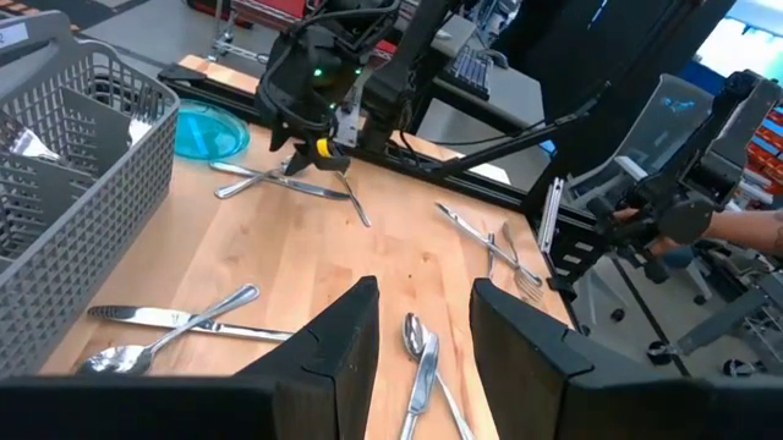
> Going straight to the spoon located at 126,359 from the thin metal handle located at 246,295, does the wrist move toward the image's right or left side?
Left.
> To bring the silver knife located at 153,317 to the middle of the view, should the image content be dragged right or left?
Right.
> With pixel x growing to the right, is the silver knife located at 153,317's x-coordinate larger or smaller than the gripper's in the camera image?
Smaller.
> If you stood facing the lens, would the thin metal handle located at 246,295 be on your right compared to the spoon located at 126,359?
No.
